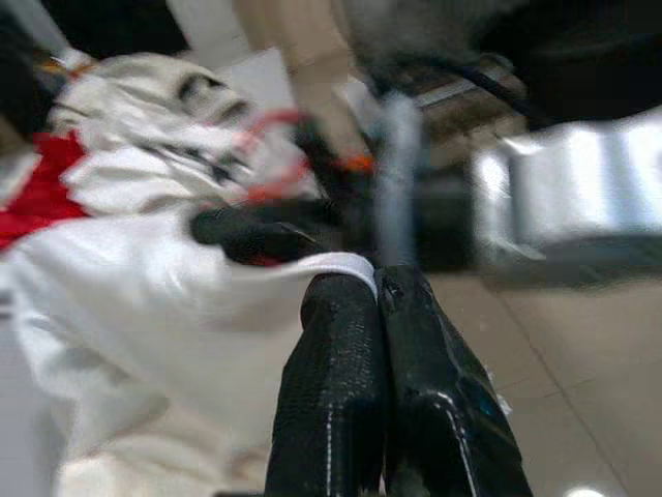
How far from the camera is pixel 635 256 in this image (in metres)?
0.154

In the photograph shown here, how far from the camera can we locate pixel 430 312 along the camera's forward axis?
72mm

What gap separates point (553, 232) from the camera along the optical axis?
0.159 meters

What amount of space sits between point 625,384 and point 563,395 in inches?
4.85

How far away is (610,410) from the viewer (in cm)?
85.5

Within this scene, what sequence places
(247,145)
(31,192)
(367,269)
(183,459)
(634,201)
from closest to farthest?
(367,269) < (634,201) < (183,459) < (247,145) < (31,192)

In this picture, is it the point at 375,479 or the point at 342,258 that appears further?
the point at 342,258

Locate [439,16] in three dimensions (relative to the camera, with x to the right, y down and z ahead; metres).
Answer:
(0.237, -0.530, 0.948)

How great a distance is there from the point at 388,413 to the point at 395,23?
102.8 cm

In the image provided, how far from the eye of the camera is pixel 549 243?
0.161 metres

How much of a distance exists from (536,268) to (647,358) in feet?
3.102

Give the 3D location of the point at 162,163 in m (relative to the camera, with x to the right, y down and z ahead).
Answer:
(-0.222, -0.112, 0.542)

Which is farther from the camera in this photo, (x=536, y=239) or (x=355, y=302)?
(x=536, y=239)

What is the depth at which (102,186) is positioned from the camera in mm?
558

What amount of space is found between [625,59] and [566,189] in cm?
93.2

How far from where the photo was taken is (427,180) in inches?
7.39

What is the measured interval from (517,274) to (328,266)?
121 millimetres

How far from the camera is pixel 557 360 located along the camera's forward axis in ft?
3.065

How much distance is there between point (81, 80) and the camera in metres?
0.833

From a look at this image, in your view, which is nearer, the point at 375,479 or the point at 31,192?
the point at 375,479

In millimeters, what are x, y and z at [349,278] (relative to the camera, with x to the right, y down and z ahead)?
(3, 5, 81)

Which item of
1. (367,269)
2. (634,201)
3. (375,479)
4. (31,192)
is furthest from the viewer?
(31,192)

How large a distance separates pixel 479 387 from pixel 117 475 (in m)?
0.278
